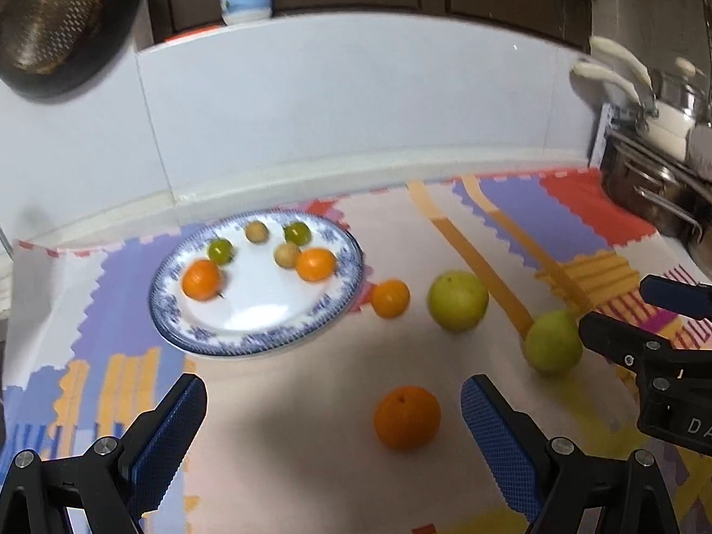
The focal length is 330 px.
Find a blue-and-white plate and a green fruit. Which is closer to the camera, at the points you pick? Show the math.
Blue-and-white plate: at (263, 309), depth ≈ 29.1 cm
Green fruit: at (459, 297), depth ≈ 23.5 cm
Depths: 23.5 < 29.1
Answer: green fruit
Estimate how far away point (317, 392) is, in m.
0.229
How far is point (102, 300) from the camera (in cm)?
31.8
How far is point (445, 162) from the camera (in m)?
0.421
